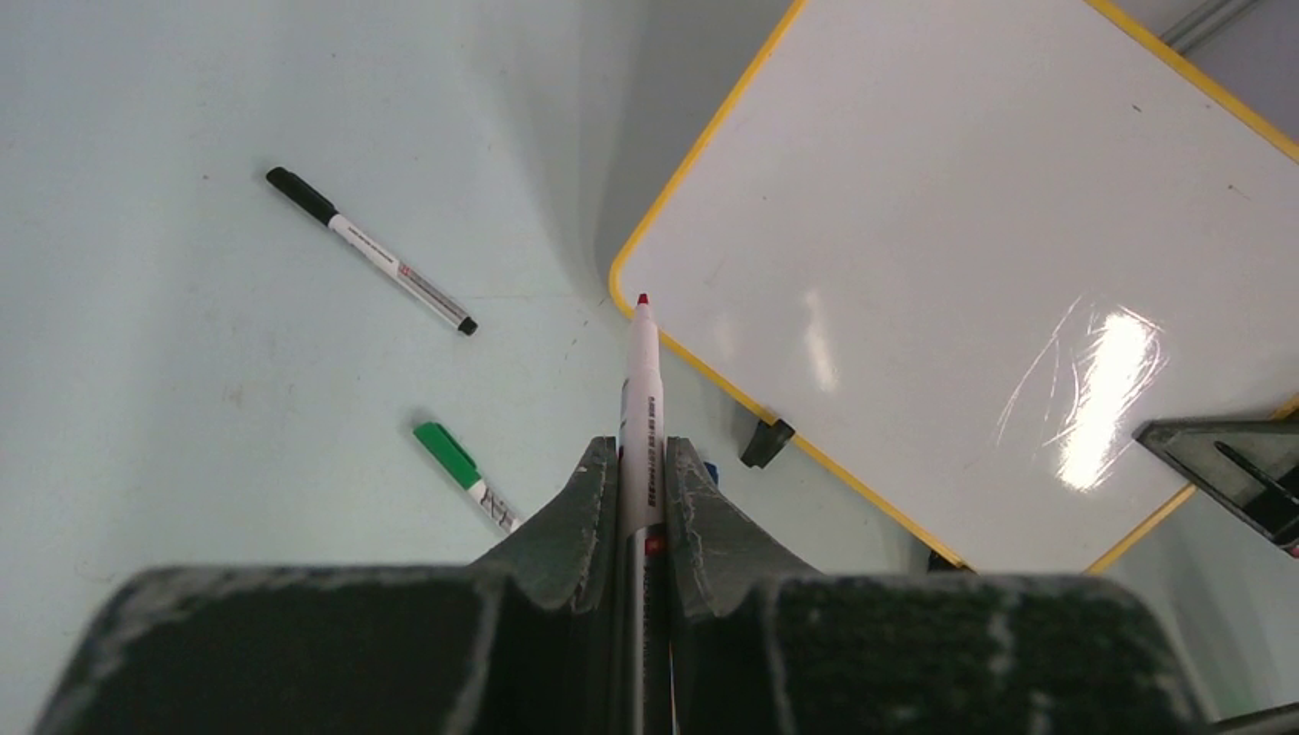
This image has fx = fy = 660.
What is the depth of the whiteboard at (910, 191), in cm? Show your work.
Actual size ≈ 32.5 cm
Endpoints: (750, 71), (1205, 414)
Apparent size = √((1205 − 750)² + (414 − 71)²) = 570 px
Depth = focal length × actual size ÷ apparent size = 660 × 32.5 ÷ 570 = 37.6 cm
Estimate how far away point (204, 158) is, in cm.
36.1
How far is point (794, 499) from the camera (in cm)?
42.1
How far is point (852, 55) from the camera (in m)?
0.346
